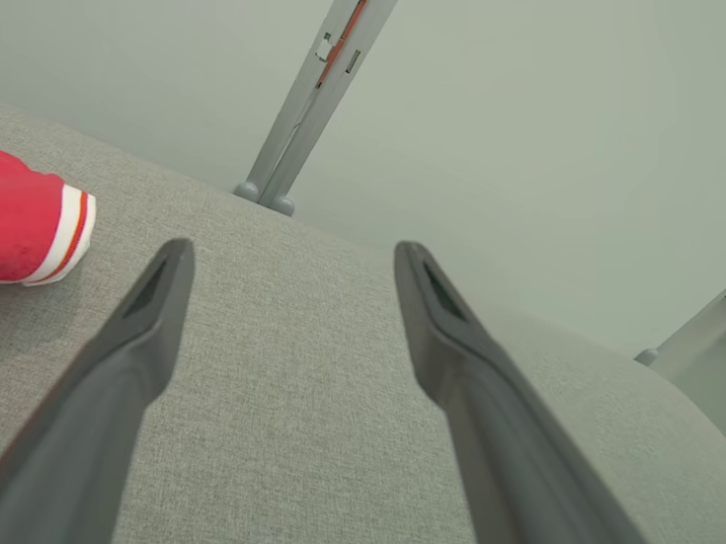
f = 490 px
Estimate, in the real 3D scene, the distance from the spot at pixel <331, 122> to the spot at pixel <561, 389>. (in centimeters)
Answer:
47.8
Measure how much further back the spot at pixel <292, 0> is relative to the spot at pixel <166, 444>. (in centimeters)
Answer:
39.3
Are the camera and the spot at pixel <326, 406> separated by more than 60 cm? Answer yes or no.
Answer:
no
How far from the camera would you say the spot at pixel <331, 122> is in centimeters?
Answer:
73.5
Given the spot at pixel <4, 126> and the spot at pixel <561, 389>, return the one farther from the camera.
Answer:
spot at pixel <561, 389>
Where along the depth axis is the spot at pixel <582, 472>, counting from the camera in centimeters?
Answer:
6.7
